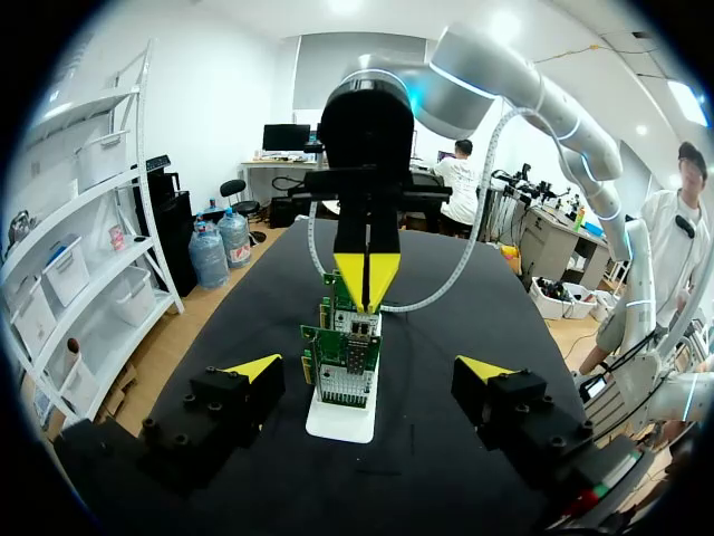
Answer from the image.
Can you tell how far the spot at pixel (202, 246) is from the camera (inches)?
About 51.6 inches
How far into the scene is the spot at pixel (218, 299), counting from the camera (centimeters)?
About 140.7 centimeters
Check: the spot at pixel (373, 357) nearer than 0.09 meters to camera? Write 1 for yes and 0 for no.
0
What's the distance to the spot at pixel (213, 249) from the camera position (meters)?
About 1.375 meters
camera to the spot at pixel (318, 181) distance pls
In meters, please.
About 0.182 meters
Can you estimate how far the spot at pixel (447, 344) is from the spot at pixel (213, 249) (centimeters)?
About 159.5 centimeters
